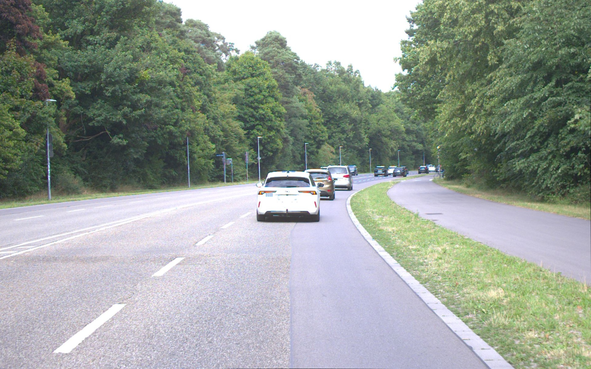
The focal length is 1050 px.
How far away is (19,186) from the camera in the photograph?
54046 millimetres

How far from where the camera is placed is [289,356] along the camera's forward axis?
27.6 ft

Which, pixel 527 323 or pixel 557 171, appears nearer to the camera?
pixel 527 323

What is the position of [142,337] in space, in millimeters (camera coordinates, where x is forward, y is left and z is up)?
(9344, 1340, -1380)

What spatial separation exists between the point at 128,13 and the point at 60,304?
60.5 metres

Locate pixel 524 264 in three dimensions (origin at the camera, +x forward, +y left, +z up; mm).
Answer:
(15262, -3343, -1208)

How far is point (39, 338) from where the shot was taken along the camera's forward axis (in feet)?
30.6

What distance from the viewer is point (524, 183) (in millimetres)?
48019

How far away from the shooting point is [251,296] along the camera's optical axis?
482 inches

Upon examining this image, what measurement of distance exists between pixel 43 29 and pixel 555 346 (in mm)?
52342

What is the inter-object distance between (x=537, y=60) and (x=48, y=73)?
2847cm

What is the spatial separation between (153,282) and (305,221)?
1565cm

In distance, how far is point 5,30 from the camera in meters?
53.9

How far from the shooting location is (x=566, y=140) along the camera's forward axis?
3713 cm

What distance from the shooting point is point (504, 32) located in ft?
151

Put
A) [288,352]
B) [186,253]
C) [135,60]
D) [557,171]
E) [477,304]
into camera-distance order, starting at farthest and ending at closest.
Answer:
[135,60] > [557,171] > [186,253] > [477,304] > [288,352]

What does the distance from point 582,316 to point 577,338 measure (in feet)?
2.91

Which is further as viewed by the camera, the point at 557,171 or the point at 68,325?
the point at 557,171

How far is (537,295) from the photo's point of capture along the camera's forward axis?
11821mm

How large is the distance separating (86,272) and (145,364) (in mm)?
7020

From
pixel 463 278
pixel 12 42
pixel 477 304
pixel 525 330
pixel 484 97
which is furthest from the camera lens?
pixel 12 42

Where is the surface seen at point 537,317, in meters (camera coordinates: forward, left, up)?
(10.35, -2.40, -1.33)

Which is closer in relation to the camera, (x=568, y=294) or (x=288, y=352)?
(x=288, y=352)
